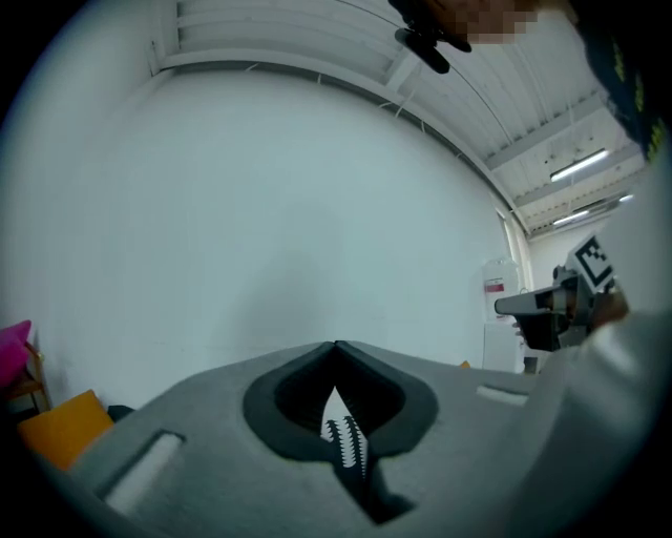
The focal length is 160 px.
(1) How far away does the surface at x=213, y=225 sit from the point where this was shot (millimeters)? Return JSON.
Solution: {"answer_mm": 444}
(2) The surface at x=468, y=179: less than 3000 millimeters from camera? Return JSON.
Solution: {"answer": true}
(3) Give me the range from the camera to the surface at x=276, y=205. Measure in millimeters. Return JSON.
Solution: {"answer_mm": 539}
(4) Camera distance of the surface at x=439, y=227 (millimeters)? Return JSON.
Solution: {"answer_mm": 891}
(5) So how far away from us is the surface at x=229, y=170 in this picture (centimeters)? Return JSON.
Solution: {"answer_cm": 49.5}
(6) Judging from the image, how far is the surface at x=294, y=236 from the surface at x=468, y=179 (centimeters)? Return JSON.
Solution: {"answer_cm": 216.8}
